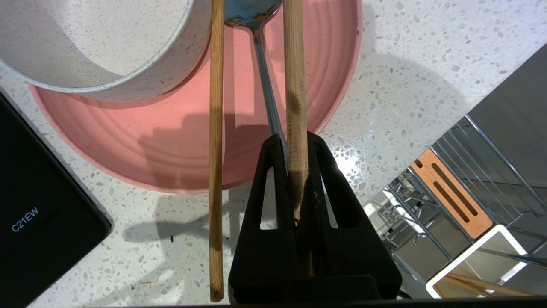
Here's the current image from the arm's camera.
The pink plate at (171, 149) has a depth from the camera of 181 millimetres.
Seen from the camera, the spoon at (265, 86) lies at a depth of 162 millimetres.
Pixel (119, 81) and pixel (80, 209) differ in depth, and the closer of them is pixel (119, 81).
From the lens, the cream bowl at (94, 47) is about 179 millimetres away.
